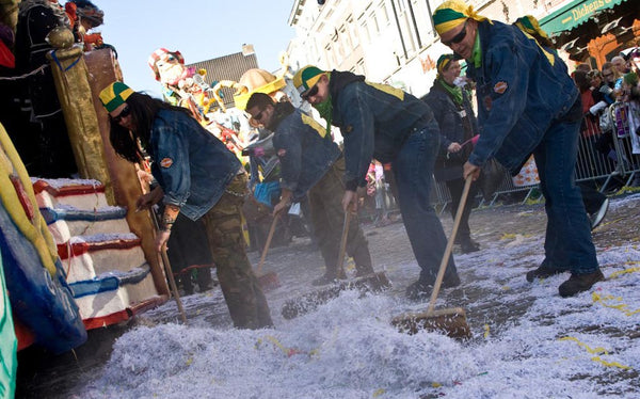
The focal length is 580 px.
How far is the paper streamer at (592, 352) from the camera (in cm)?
235.7
